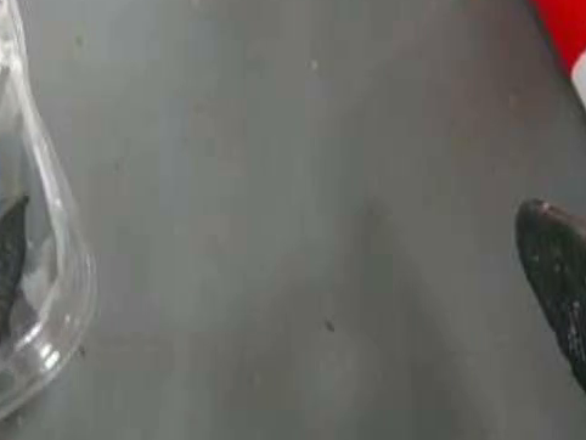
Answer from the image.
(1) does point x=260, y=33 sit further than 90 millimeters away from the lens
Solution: Yes
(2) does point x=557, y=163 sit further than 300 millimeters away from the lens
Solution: No
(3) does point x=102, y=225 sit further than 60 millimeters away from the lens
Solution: Yes
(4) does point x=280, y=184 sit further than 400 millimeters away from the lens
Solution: No
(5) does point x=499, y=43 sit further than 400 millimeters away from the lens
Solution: No
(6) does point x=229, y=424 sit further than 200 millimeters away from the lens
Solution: No
